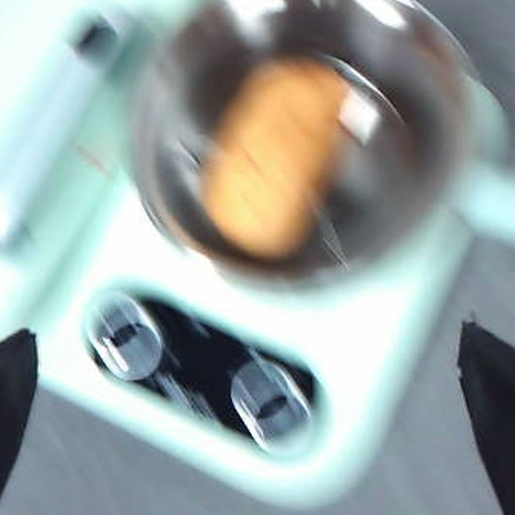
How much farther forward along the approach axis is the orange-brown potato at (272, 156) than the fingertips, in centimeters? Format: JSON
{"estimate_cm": 18.1}
